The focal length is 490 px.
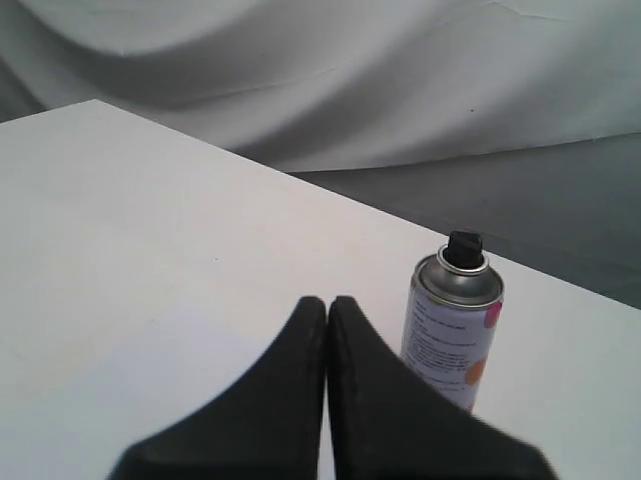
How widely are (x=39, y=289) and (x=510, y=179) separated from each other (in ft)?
2.268

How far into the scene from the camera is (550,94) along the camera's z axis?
2.382 feet

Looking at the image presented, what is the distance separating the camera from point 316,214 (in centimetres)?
63.7

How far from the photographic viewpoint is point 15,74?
1.481 m

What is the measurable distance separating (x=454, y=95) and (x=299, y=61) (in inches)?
11.74

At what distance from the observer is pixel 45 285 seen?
0.493 meters

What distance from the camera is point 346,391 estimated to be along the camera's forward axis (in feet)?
0.257

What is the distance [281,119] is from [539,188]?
19.61 inches

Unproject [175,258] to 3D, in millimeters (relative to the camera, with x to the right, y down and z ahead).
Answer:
(-159, 41, 545)

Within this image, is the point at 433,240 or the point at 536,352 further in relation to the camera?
the point at 433,240

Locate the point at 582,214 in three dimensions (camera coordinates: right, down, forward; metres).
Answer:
(0.413, -0.010, 0.784)

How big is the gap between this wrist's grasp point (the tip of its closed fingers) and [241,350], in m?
0.332

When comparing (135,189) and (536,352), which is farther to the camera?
(135,189)

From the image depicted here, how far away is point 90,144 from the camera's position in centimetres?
78.8

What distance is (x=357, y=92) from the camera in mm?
883

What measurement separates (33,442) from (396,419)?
376 millimetres

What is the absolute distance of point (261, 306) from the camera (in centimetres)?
48.4

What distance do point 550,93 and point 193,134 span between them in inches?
30.87

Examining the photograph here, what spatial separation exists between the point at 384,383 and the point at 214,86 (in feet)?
3.516

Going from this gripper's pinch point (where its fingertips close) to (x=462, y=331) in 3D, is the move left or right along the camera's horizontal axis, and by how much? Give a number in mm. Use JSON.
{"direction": "right", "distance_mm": 88}

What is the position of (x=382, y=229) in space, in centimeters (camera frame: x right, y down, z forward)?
(7.7, 1.1, 61.4)

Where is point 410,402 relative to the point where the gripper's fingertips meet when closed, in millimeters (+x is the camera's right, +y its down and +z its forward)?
(11, -8, -49)

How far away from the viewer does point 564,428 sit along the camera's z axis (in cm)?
38.3

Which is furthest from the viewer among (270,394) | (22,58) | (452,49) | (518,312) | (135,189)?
(22,58)

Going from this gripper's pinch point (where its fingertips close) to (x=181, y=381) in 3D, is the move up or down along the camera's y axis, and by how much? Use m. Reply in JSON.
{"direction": "down", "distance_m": 0.096}

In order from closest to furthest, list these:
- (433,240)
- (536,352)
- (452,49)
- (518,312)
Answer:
1. (536,352)
2. (518,312)
3. (433,240)
4. (452,49)

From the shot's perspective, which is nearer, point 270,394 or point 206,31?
point 270,394
